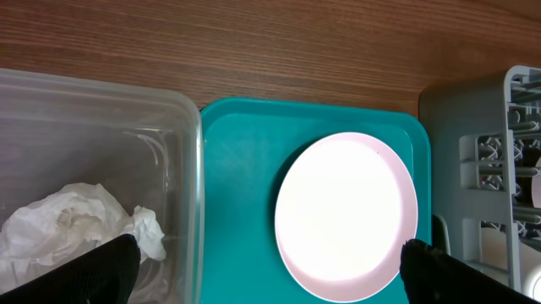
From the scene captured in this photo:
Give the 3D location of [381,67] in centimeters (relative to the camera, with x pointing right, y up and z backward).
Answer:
(14.5, 11.2, -35.9)

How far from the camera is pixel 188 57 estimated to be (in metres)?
0.280

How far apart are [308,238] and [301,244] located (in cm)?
1.0

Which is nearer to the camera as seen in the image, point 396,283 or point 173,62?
point 173,62

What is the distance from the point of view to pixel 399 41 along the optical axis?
0.371 metres

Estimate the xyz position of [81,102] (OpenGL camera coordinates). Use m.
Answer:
(-0.146, 0.039, -0.210)

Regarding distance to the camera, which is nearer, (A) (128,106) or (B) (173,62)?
(A) (128,106)

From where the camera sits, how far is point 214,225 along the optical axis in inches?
10.92

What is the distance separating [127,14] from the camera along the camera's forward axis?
263 millimetres

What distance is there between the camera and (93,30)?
253 millimetres

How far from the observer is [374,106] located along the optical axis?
35.3 centimetres

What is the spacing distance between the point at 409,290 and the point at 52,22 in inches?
12.96

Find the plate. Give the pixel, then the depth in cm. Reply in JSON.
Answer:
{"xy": [343, 214], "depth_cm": 32.3}

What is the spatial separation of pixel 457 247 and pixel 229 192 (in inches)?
10.96

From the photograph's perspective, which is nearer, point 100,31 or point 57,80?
point 57,80

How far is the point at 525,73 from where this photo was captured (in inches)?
11.59

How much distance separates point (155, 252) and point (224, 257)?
90 millimetres

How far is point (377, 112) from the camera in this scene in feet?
1.087
